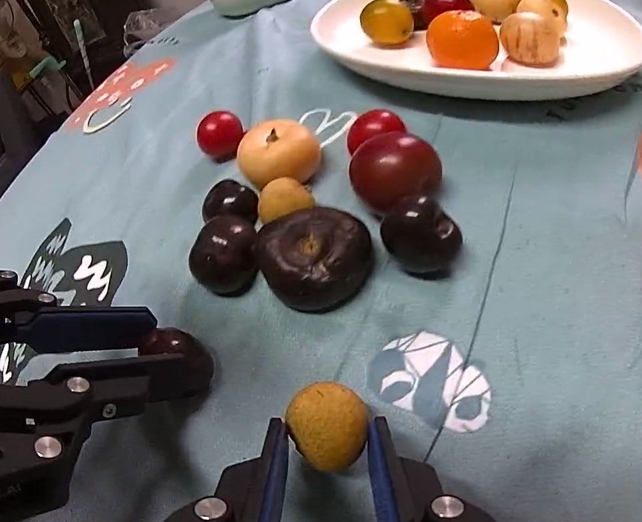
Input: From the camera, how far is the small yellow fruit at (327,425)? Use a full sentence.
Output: In camera coordinates, the small yellow fruit at (327,425) has a depth of 10.9 cm.
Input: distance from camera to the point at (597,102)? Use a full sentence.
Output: The z-distance from the camera to the point at (597,102) is 19.9 cm.
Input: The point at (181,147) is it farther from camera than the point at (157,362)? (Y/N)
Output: Y.
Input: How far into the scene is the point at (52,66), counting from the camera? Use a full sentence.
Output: The point at (52,66) lies at roughly 134.3 cm from the camera.
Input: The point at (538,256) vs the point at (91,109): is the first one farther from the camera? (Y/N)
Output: N.
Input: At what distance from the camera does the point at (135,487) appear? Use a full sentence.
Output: The point at (135,487) sits 13.9 cm from the camera.
